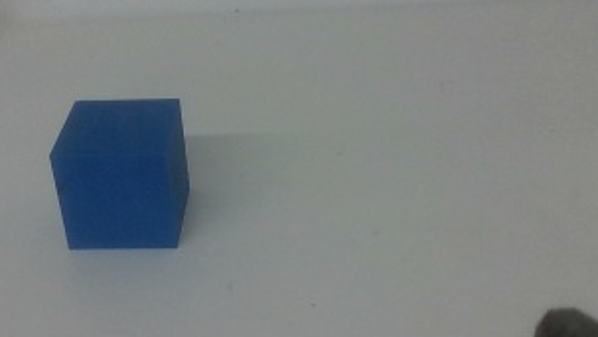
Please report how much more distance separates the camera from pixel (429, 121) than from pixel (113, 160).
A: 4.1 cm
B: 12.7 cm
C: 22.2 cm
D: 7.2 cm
B
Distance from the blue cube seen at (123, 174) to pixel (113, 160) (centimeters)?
0.7 cm
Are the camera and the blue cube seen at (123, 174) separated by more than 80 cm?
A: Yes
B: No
B
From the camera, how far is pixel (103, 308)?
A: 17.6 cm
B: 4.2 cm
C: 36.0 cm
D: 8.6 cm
C
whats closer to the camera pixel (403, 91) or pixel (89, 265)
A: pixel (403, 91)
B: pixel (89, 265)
B
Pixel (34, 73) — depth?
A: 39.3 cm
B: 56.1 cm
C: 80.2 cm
B
